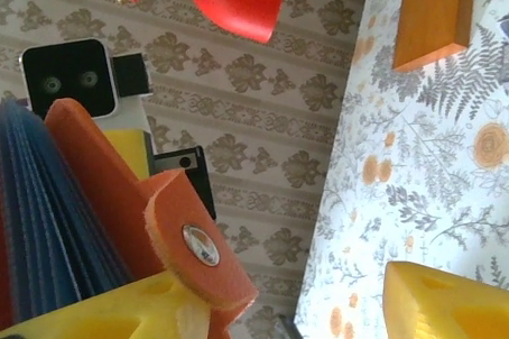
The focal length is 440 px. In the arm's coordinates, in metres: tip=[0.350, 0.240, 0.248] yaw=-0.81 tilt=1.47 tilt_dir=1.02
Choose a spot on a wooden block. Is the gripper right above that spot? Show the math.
Wooden block: at (436, 12)
Spot straight below the gripper: (297, 283)
Offset right in the picture ~ -0.073 m, ignoring height (the point only appears right of the landing spot because of the viewpoint)
Offset up in the picture ~ 0.383 m
Picture right, in the arm's axes = (cos(yaw), sin(yaw)) = (cos(-0.81), sin(-0.81)) = (0.689, -0.724)
Picture up, in the arm's axes = (-sin(yaw), cos(yaw)) = (0.724, 0.689)
Move = offset right * picture right + offset up * picture up = -0.073 * (0.689, -0.724) + 0.383 * (0.724, 0.689) = (0.227, 0.317) m
New position = tip + move = (0.350, 0.240) + (0.227, 0.317) = (0.577, 0.557) m
Distance to move = sqrt(0.227**2 + 0.317**2) = 0.390 m
Lined up (within 0.02 m)? 0.390 >= 0.02, so no
